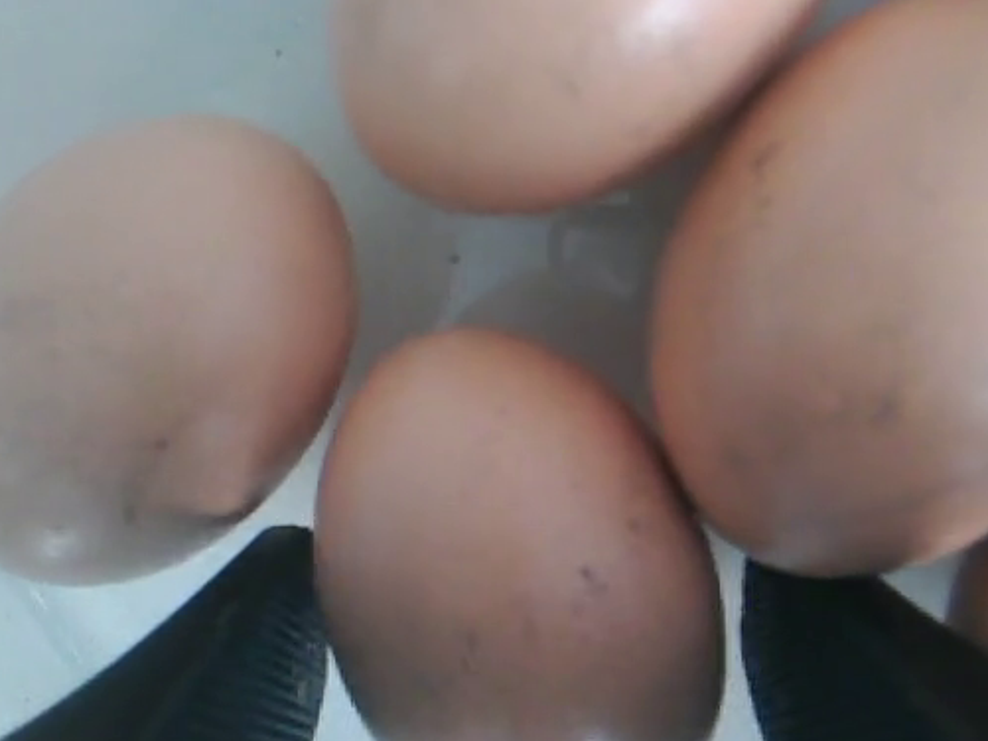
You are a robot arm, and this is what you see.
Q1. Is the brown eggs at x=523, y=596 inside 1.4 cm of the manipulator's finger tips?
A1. No

